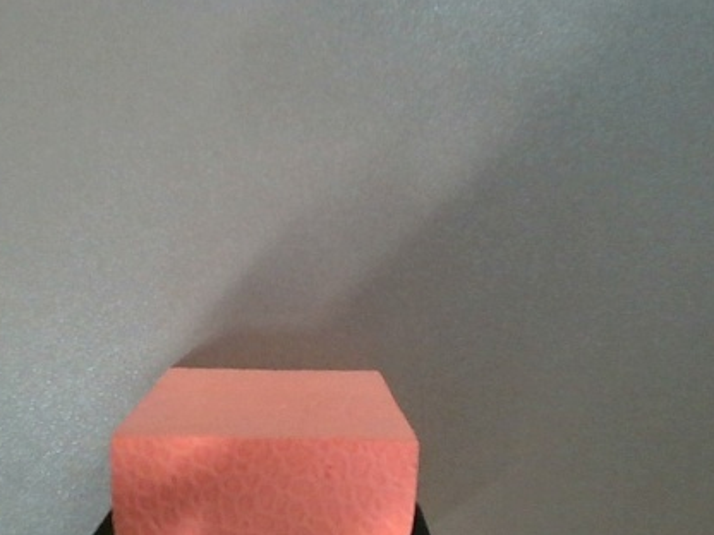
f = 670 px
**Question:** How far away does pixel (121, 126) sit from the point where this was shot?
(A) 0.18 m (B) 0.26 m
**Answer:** A

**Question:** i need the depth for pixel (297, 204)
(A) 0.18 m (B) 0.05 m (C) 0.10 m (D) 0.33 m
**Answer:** A

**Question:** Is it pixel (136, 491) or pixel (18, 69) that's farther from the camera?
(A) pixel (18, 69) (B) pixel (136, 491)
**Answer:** A

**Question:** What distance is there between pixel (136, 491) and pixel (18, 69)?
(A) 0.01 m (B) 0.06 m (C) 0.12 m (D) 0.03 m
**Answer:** C

